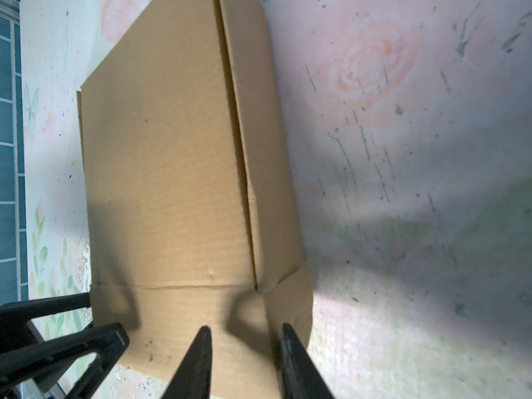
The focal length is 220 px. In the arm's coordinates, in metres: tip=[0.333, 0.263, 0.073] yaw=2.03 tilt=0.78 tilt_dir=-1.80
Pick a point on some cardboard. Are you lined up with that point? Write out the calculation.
Cardboard: at (197, 247)
Going straight down, the gripper lands at: (246, 332)
Offset right in the picture ~ -0.028 m
Offset up in the picture ~ 0.033 m
Picture right, in the arm's axes = (cos(yaw), sin(yaw)) = (cos(2.03), sin(2.03)) = (-0.443, 0.896)
Picture up, in the arm's axes = (-sin(yaw), cos(yaw)) = (-0.896, -0.443)
Move = offset right * picture right + offset up * picture up = -0.028 * (-0.443, 0.896) + 0.033 * (-0.896, -0.443) = (-0.017, -0.040) m
Goal = tip + move = (0.333, 0.263) + (-0.017, -0.040) = (0.316, 0.223) m
Length of the move = sqrt((-0.017)**2 + (-0.040)**2) = 0.043 m
Lined up (within 0.02 m)? 0.043 >= 0.02, so no
